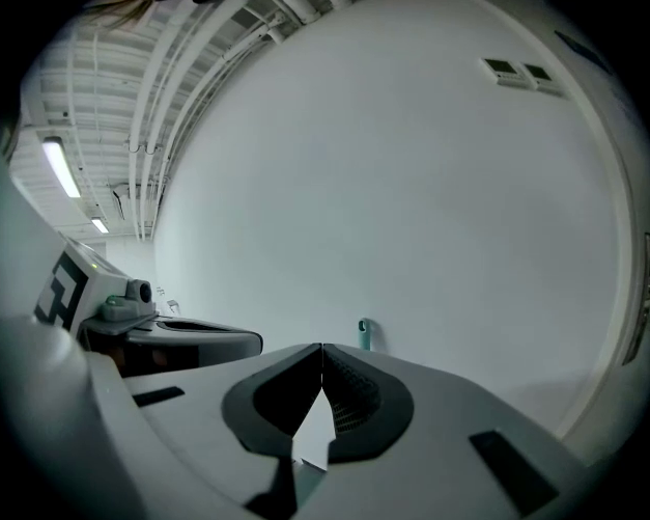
the spot at (x=326, y=117) depth estimate: 297 mm.
more distant of the spot at (x=368, y=304) / the spot at (x=209, y=315): The spot at (x=209, y=315).
farther target (the spot at (x=224, y=143), the spot at (x=193, y=181)): The spot at (x=193, y=181).
the spot at (x=203, y=249) distance from viewpoint: 660 mm.
est. distance the spot at (x=193, y=181) to the spot at (x=368, y=304): 1188 mm.
the spot at (x=405, y=313) camera range: 251 mm.
